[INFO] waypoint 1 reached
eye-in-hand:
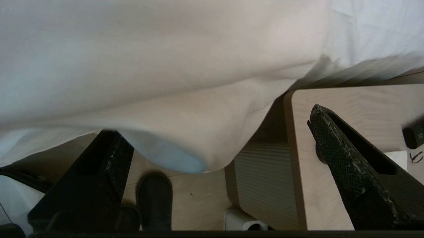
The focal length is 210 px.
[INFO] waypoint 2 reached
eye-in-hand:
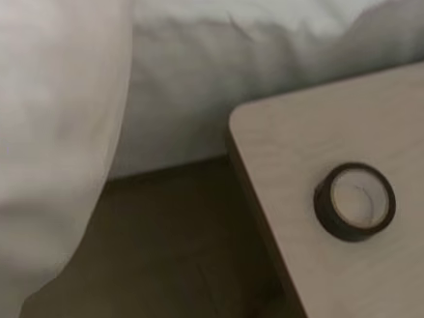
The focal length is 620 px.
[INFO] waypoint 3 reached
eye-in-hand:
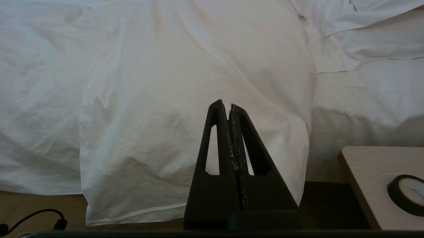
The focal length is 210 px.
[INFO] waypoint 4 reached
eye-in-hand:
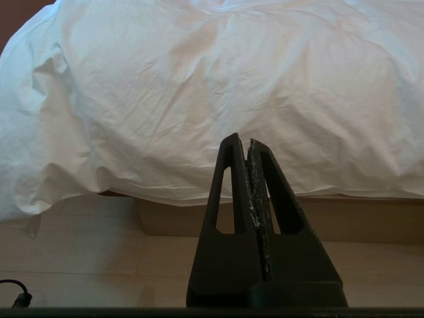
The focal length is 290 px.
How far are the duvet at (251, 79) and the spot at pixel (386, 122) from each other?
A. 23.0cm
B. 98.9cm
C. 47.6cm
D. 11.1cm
A
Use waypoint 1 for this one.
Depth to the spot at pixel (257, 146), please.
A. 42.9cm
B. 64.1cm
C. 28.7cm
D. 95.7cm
B
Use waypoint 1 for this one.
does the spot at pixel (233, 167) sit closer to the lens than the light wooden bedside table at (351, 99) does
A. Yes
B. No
B
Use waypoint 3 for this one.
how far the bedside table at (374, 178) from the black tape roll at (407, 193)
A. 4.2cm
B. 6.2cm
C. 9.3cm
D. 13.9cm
A
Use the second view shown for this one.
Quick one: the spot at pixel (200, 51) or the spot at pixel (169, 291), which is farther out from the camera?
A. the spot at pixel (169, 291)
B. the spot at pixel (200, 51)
A
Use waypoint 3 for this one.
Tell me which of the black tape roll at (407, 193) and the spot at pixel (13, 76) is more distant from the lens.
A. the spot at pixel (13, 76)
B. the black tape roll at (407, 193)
A
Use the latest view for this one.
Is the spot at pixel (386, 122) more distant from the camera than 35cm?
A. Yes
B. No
A
